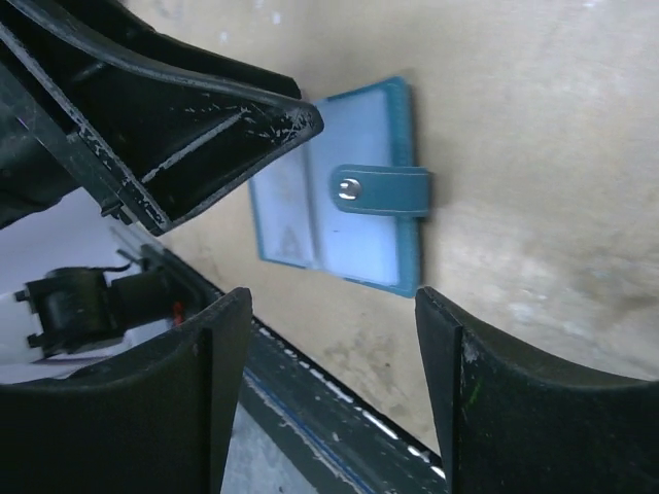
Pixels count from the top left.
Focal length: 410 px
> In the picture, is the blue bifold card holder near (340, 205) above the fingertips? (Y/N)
Y
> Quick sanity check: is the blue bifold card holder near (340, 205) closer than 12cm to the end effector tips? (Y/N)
Y
